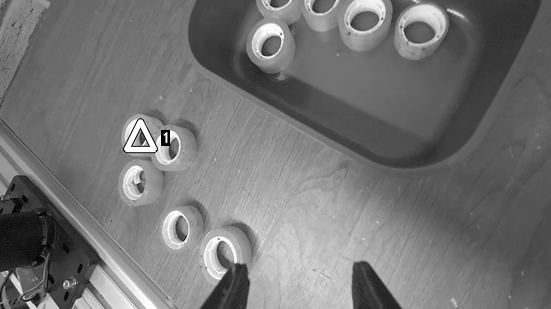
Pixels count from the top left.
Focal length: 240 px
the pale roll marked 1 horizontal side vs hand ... left
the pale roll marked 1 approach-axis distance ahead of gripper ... 202 millimetres
